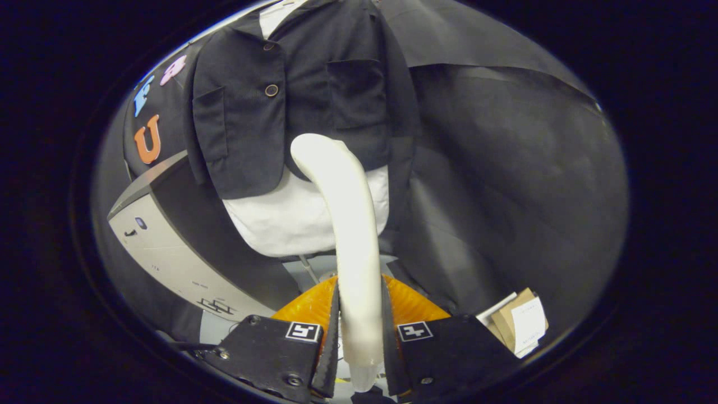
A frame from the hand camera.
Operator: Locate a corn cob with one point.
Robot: Not in frame.
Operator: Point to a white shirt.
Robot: (286,219)
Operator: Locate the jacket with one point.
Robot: (291,95)
